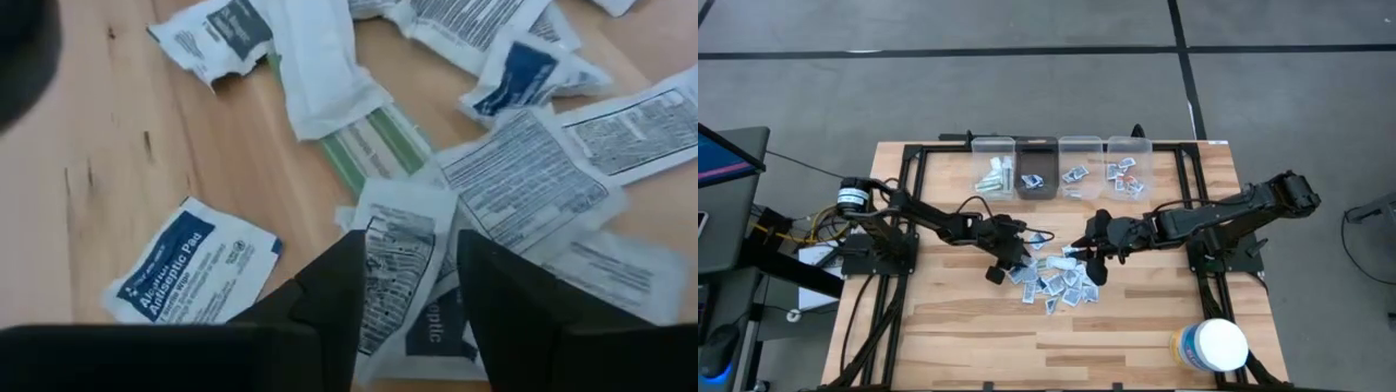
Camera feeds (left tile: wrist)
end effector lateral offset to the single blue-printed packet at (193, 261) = left by 8 centimetres
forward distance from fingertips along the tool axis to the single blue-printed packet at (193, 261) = 2 centimetres
